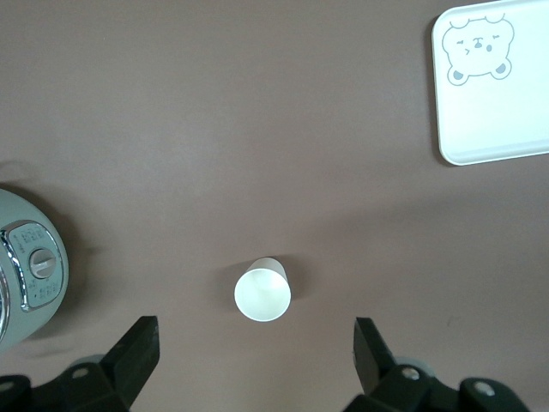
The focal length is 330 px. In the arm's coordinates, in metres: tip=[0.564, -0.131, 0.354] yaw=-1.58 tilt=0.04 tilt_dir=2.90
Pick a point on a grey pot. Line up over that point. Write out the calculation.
Grey pot: pixel (27, 275)
Going straight down, the gripper lands at: (272, 221)
Error right in the picture ≈ -0.315 m
Error up in the picture ≈ -0.046 m
Picture right, in the arm's axes = (cos(yaw), sin(yaw)) = (cos(-1.58), sin(-1.58)) = (-0.009, -1.000)
Picture up, in the arm's axes = (-sin(yaw), cos(yaw)) = (1.000, -0.009)
Move = error right × picture right + error up × picture up = -0.315 × (-0.009, -1.000) + (-0.046) × (1.000, -0.009) = (-0.043, 0.315) m
Goal = tip + move = (0.564, -0.131) + (-0.043, 0.315) = (0.521, 0.184) m
Distance to move = √((-0.043)² + 0.315²) = 0.318 m
Lined up to begin with (within 0.02 m)? 0.318 ≥ 0.02, so no
